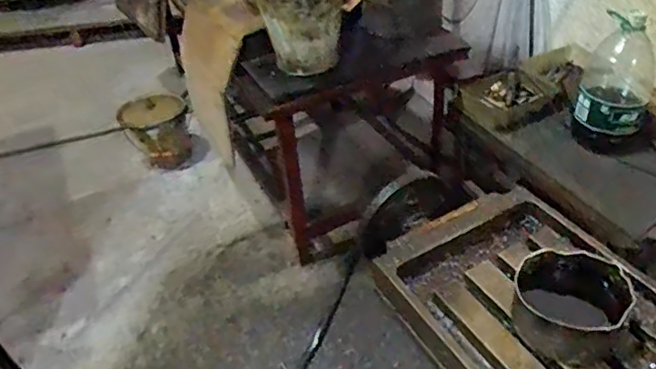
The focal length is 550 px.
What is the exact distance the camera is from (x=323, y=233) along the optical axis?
6.034 ft

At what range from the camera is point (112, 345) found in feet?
5.307

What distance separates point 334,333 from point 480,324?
1.105 meters

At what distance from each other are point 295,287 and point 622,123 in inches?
43.08

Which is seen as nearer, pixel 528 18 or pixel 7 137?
pixel 528 18

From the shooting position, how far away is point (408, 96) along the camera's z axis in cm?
261.5

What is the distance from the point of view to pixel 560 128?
1.562 m

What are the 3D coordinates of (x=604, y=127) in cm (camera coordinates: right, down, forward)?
(74.3, -15.2, 141.0)

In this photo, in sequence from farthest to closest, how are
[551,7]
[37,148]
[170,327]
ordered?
[37,148], [551,7], [170,327]

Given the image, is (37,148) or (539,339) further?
(37,148)

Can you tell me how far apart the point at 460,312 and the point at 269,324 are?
4.145 ft

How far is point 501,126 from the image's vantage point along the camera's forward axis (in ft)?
5.254

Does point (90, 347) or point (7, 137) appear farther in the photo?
point (7, 137)

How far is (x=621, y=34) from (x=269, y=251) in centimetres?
128.3

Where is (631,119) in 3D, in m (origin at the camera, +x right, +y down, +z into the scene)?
(0.807, -0.172, 1.387)

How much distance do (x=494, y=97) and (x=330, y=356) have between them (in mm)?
910

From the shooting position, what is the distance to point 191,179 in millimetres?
2390

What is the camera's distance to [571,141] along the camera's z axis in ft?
5.034

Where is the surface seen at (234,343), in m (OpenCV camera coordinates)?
(-0.283, 0.488, 1.753)

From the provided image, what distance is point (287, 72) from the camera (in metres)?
1.452

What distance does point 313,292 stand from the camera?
1.790 metres

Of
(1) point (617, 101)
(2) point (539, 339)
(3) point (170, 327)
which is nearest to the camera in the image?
(2) point (539, 339)

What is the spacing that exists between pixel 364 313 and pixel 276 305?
32.2 centimetres
